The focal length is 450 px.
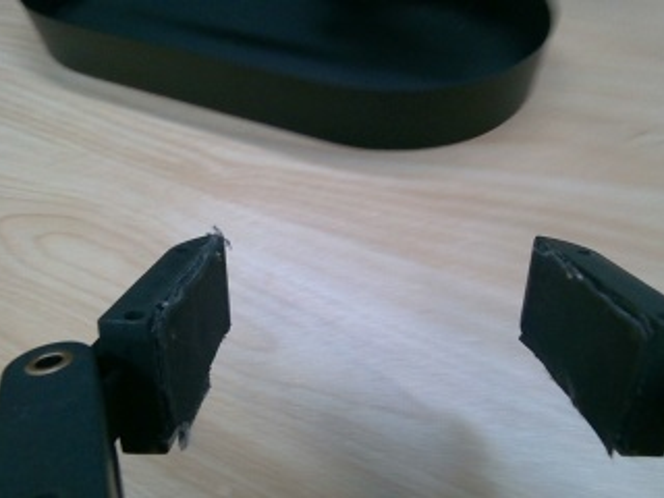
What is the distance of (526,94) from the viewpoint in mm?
204

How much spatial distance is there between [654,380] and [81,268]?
16.6 centimetres

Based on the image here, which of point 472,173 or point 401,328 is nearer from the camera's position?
point 401,328

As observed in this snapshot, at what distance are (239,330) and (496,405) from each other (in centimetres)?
7.9

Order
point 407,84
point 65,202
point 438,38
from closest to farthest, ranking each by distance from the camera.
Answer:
1. point 65,202
2. point 407,84
3. point 438,38

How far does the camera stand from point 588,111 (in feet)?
0.68

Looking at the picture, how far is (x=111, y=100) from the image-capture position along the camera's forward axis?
22.6 centimetres

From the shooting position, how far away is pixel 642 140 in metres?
0.19

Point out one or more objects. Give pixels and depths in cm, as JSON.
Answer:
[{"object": "black oval tray", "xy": [316, 98], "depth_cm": 18.3}, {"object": "bare wooden table", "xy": [368, 218], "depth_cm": 16.9}]

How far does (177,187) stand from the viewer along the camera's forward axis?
0.18 meters

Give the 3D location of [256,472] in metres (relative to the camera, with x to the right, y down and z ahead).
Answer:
(-0.019, 0.058, 0.116)

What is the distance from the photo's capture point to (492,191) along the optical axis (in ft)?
0.58

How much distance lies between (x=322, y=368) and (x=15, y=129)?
0.625 ft

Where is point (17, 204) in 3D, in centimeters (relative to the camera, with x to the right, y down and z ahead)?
(-12.6, -1.8, 18.2)

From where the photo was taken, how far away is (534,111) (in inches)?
8.20

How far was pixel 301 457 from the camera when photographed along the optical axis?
118mm

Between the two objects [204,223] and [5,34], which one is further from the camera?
[5,34]

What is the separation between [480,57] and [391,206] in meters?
0.12
